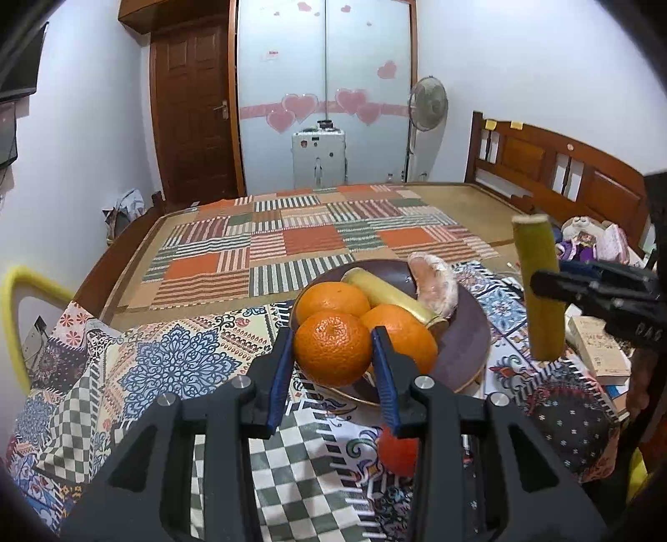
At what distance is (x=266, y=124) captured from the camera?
5.643 feet

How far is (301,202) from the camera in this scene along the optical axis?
1109 mm

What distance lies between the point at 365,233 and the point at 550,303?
0.735 meters

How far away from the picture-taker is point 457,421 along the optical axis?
0.054 metres

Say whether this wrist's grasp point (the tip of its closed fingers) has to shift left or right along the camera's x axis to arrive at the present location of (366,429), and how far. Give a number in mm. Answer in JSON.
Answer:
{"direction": "right", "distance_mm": 24}

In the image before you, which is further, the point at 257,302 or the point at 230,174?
the point at 230,174

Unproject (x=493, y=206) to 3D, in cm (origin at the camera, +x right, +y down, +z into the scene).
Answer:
(85.8, -33.6, 116.4)

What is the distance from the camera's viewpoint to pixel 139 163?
1769 millimetres

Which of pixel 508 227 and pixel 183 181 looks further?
pixel 183 181

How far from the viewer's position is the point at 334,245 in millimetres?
785

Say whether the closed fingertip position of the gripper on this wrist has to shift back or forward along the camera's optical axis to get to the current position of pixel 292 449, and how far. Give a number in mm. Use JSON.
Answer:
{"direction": "forward", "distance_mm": 21}

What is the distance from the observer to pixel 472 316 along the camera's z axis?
0.234 m

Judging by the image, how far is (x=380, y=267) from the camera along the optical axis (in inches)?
12.20

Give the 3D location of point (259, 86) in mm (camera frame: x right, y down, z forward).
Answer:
(-569, -1391, 1538)

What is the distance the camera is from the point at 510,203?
1218mm

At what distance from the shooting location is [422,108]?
1427 millimetres

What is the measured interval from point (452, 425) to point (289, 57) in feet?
7.242

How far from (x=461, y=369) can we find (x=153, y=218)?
1285mm

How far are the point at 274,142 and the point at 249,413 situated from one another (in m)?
2.091

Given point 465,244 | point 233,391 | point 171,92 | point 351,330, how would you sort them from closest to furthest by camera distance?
point 233,391 → point 351,330 → point 465,244 → point 171,92

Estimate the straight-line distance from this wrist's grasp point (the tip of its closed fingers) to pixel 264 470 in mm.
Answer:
120

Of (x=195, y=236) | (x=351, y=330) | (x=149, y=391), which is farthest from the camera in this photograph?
(x=195, y=236)

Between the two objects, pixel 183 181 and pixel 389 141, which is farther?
pixel 183 181

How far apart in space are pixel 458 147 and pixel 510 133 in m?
0.531

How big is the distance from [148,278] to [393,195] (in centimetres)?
110.7

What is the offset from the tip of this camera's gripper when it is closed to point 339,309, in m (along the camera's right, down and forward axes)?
(0.005, -0.003, 0.070)

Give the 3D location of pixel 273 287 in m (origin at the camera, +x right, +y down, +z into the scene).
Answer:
(-0.149, 0.045, 0.619)
